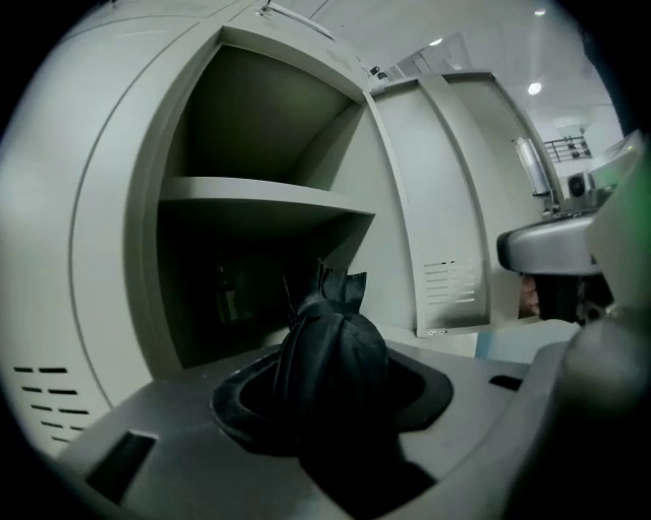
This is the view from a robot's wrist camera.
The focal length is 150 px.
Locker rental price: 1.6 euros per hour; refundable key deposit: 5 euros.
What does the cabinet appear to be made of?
The cabinet appears to be made of painted metal.
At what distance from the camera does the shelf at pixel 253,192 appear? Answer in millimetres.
115 mm
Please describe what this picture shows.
A wide-angle view shows an open, pale locker-style cabinet with an interior shelf, with dark gripper parts in the foreground and a bright room with ceiling lights behind.
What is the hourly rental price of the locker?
1.6 euros per hour.
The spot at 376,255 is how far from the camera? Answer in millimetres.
244 mm
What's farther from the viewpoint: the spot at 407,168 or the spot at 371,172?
The spot at 371,172
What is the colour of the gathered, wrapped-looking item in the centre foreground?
Black.
